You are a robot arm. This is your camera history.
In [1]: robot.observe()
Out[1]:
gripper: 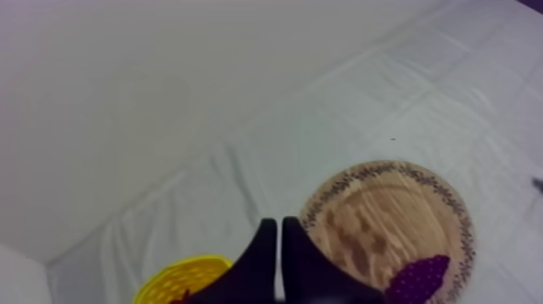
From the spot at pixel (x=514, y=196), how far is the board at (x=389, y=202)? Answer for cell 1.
0.261m
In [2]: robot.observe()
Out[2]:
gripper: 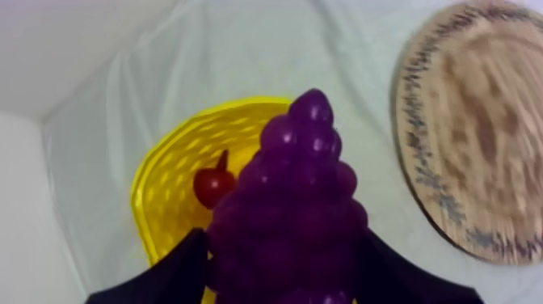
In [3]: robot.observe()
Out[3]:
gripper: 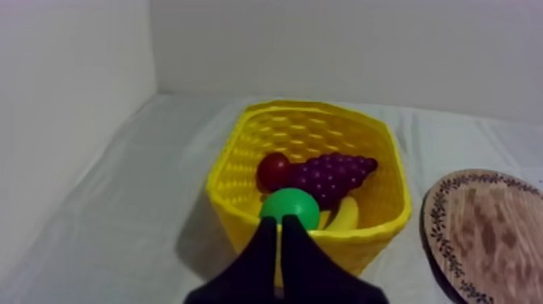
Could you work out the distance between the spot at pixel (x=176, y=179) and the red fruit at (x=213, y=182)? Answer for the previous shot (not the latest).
0.039m
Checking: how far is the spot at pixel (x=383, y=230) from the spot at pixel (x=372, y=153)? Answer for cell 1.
0.167m
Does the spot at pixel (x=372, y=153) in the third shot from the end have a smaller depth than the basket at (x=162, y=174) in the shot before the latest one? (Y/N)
N
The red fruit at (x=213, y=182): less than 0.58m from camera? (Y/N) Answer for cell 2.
Y
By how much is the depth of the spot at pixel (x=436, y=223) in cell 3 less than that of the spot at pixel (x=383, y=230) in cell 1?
0.159m
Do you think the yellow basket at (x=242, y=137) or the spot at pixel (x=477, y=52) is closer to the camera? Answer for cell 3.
The yellow basket at (x=242, y=137)
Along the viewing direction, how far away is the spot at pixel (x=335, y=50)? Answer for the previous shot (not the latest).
0.354m
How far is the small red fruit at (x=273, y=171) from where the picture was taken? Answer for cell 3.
0.397m
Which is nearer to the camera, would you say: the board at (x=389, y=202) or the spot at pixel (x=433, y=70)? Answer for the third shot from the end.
The board at (x=389, y=202)
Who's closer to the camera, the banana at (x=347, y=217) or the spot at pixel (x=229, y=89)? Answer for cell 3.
The banana at (x=347, y=217)
